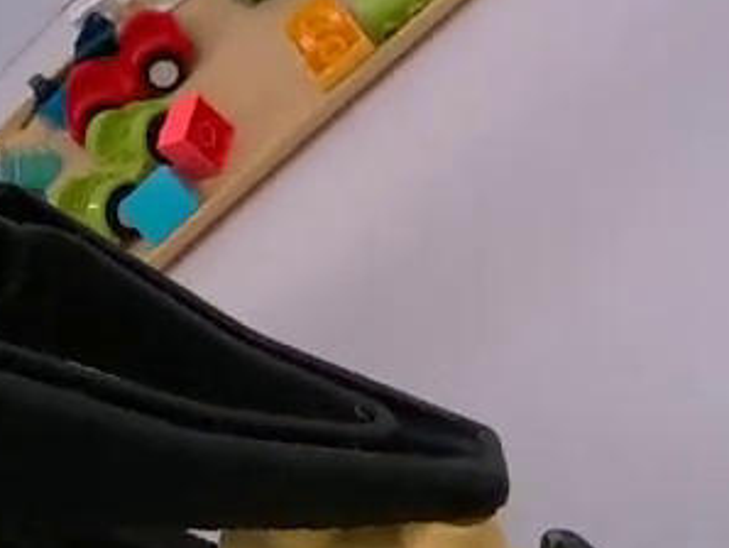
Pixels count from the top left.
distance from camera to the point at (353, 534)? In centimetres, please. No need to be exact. 10 cm
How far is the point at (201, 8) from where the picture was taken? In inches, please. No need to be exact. 24 in
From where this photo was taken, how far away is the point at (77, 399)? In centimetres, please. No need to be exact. 9 cm
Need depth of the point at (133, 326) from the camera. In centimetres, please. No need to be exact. 12 cm
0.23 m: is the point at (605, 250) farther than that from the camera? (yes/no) yes
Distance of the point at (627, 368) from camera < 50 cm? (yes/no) yes
